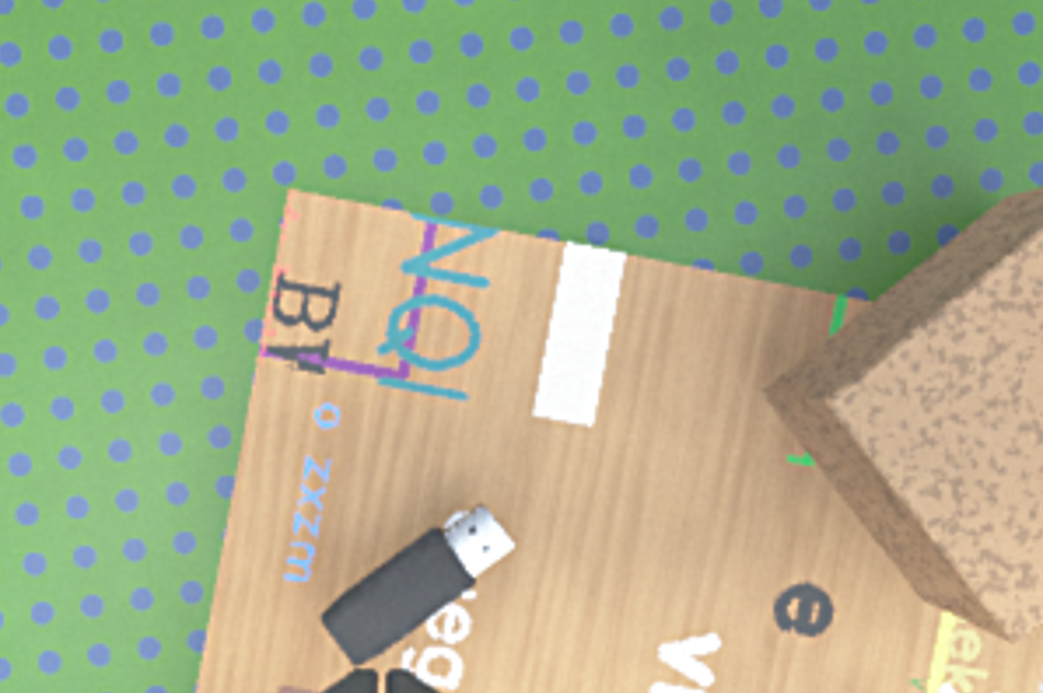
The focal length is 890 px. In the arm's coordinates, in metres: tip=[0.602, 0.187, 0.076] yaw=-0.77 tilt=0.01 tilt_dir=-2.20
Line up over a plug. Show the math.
Plug: pixel (414, 586)
Where the gripper would land: (382, 595)
Error right in the picture ≈ 0.007 m
Error up in the picture ≈ 0.003 m
Picture right, in the arm's axes = (cos(yaw), sin(yaw)) = (cos(-0.77), sin(-0.77)) = (0.718, -0.696)
Picture up, in the arm's axes = (-sin(yaw), cos(yaw)) = (0.696, 0.718)
Move = error right × picture right + error up × picture up = 0.007 × (0.718, -0.696) + 0.003 × (0.696, 0.718) = (0.007, -0.003) m
Target = tip + move = (0.602, 0.187) + (0.007, -0.003) = (0.609, 0.184) m
Distance to move = √(0.007² + (-0.003)²) = 0.008 m
Already lined up (within 0.02 m)? 0.008 < 0.02, so yes
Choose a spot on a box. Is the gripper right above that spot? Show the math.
Box: pixel (1030, 404)
Where the gripper would land: (382, 595)
Error right in the picture ≈ 0.132 m
Error up in the picture ≈ 0.049 m
Picture right, in the arm's axes = (cos(yaw), sin(yaw)) = (cos(-0.77), sin(-0.77)) = (0.718, -0.696)
Picture up, in the arm's axes = (-sin(yaw), cos(yaw)) = (0.696, 0.718)
Move = error right × picture right + error up × picture up = 0.132 × (0.718, -0.696) + 0.049 × (0.696, 0.718) = (0.129, -0.057) m
Target = tip + move = (0.602, 0.187) + (0.129, -0.057) = (0.731, 0.130) m
Distance to move = √(0.129² + (-0.057)²) = 0.141 m
Lined up (within 0.02 m)? 0.141 ≥ 0.02, so no
